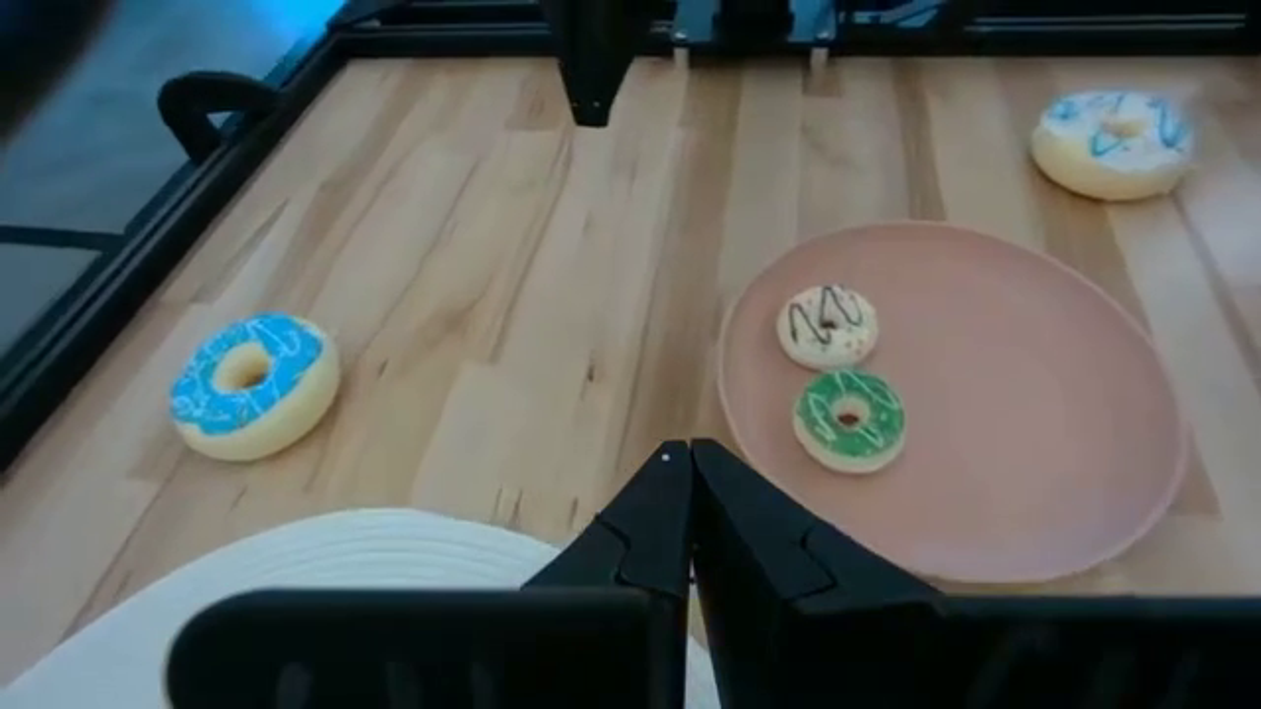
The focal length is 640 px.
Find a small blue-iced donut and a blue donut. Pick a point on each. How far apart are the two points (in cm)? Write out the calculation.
Small blue-iced donut: at (257, 385), depth ≈ 32.3 cm
Blue donut: at (207, 406), depth ≈ 31.0 cm
Offset in the image plane ≈ 2.0 cm
Depth offset = 32.3 − 31.0 = 1.3 cm
Distance = √(offset in the image plane² + depth offset²) = √(2.0² + 1.3²) = 2.4 cm
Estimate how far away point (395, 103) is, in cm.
52.3
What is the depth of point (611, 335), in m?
0.351
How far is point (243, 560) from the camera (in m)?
0.288
